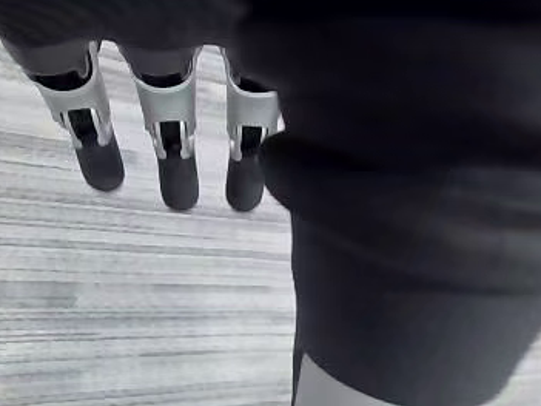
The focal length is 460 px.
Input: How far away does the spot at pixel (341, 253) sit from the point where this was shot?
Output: The depth is 6.7 centimeters.
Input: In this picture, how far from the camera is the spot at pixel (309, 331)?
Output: Estimated at 7.8 centimeters.
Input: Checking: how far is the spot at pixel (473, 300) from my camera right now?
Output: About 6.0 centimeters from the camera.
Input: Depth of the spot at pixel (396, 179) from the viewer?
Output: It's 5.9 centimeters away.
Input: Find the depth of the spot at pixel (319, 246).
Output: It's 6.9 centimeters away.
